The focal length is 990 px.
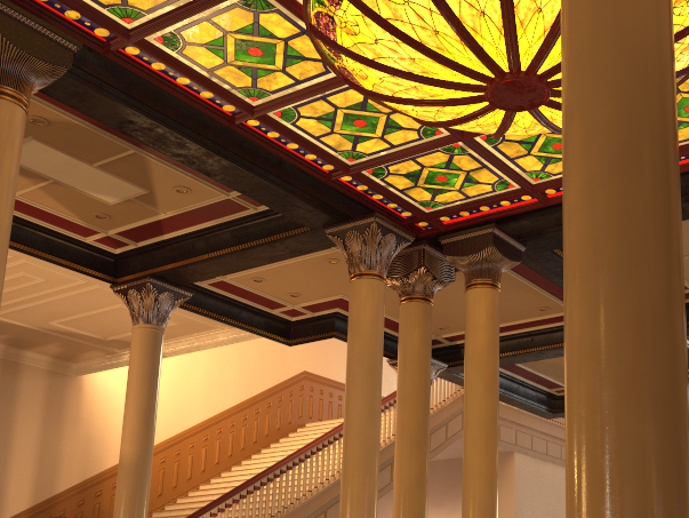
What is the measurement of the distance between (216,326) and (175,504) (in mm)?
4579

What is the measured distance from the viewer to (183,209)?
10694 millimetres

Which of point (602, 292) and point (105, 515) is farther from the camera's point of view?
point (105, 515)

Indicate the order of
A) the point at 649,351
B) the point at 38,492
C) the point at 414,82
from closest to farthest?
the point at 649,351
the point at 414,82
the point at 38,492

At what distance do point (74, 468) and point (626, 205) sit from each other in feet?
50.1

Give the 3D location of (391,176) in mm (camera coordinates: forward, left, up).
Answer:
(9686, -444, 775)

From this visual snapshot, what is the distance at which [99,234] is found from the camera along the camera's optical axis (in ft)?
37.6

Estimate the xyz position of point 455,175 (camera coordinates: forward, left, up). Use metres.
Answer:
(9.57, -1.04, 0.79)

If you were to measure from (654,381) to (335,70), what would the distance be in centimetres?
563

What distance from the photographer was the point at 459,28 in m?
6.52

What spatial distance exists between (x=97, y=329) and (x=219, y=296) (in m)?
2.98

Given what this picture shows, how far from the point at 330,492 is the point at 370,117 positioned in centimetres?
840

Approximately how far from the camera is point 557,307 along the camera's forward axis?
1307cm

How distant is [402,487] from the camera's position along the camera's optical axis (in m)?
9.74

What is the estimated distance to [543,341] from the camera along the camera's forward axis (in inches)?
551

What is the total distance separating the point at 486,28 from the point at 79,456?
12449mm

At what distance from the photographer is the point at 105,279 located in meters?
12.0

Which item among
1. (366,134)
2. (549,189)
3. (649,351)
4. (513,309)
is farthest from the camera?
(513,309)

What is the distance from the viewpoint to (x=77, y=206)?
10800mm

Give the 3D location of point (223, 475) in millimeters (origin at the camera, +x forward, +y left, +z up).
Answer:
(18999, 2236, -4090)

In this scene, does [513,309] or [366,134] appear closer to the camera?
[366,134]

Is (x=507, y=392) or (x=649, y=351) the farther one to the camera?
(x=507, y=392)

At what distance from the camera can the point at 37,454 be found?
1624cm
